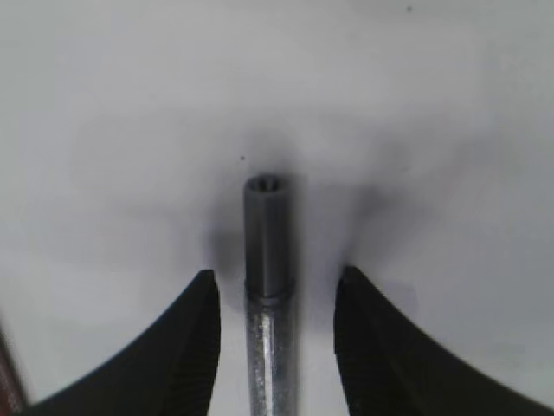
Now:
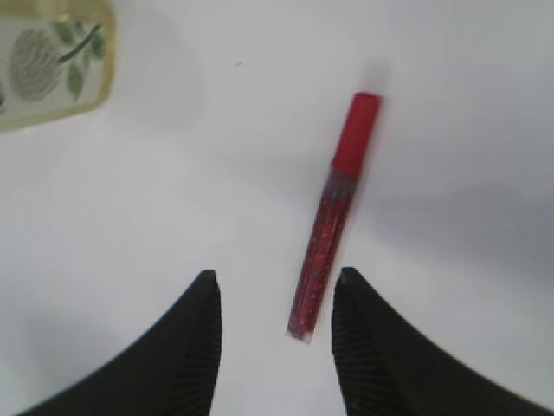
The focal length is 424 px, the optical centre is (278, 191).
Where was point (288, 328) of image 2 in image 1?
out of view
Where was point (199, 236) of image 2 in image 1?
out of view
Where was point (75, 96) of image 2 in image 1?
out of view
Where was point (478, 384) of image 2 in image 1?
on the gripper
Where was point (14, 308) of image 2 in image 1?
out of view
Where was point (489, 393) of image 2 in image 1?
on the gripper
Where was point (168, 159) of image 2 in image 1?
out of view
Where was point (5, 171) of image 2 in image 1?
out of view
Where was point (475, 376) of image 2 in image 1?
on the gripper
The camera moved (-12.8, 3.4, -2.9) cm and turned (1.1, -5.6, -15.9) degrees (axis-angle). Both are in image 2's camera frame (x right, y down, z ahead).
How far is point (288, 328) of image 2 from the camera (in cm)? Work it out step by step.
In image 1: out of view, so can't triangulate
Estimated depth ≈ 22.4 cm
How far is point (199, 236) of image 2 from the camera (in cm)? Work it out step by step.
In image 1: out of view, so can't triangulate
Estimated depth ≈ 23.9 cm
